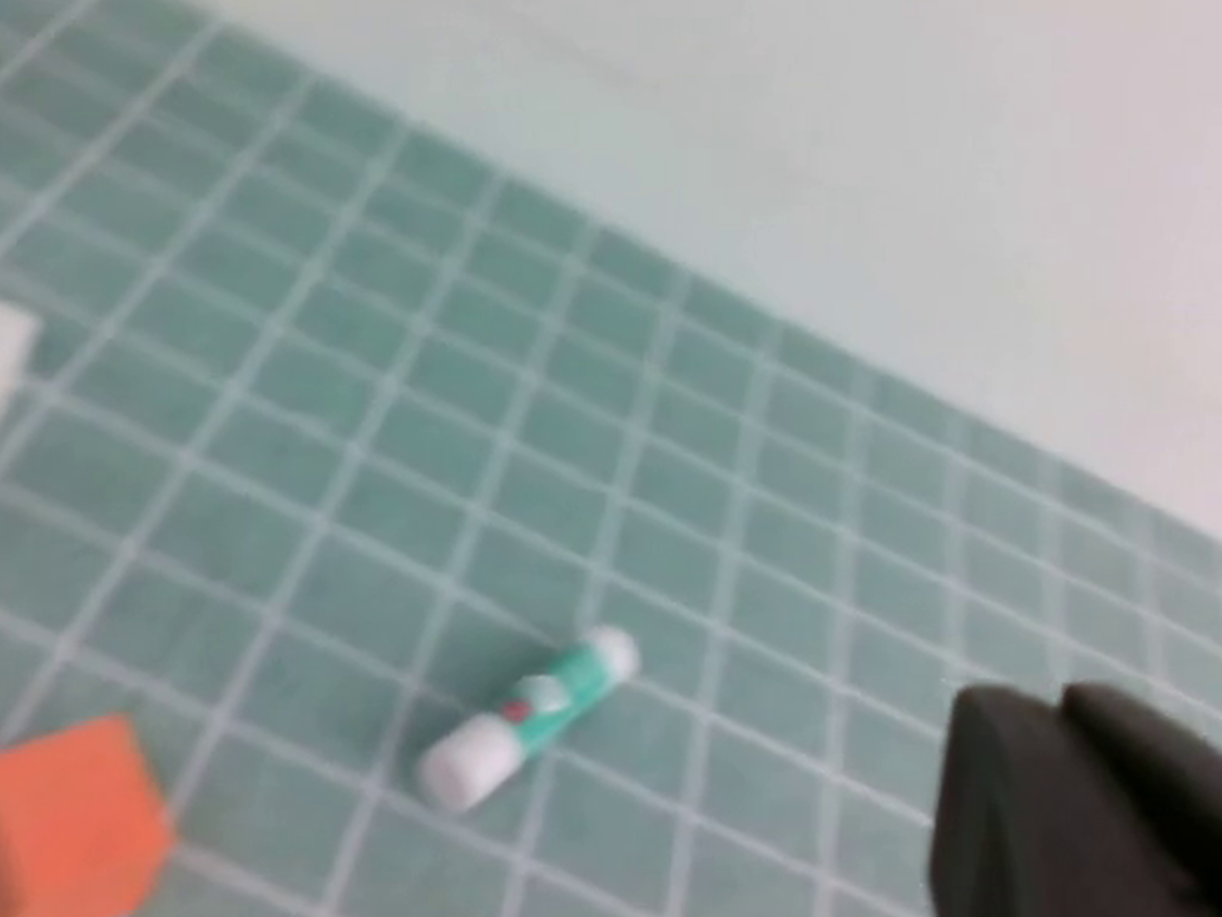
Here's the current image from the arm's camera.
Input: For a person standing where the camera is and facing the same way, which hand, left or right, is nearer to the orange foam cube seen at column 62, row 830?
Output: left
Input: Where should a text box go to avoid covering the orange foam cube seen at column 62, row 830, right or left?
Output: right
